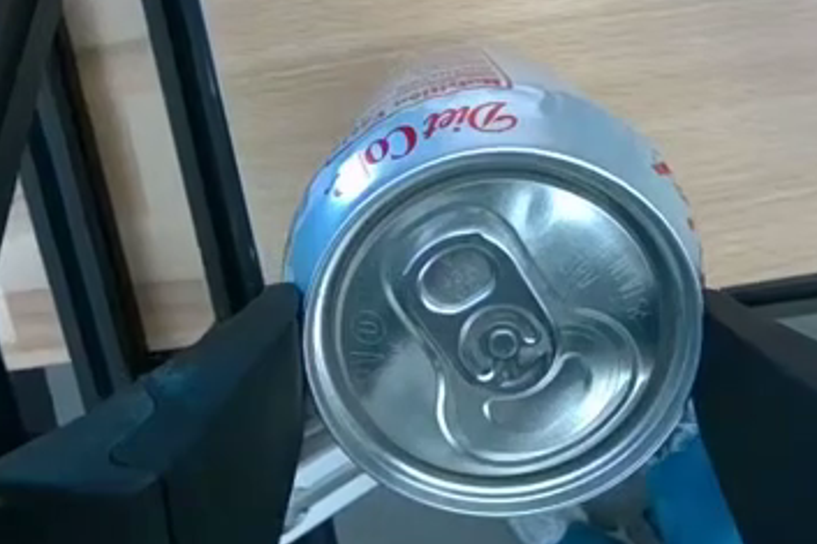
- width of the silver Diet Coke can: 5.9 centimeters
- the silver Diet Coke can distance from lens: 9.7 centimeters
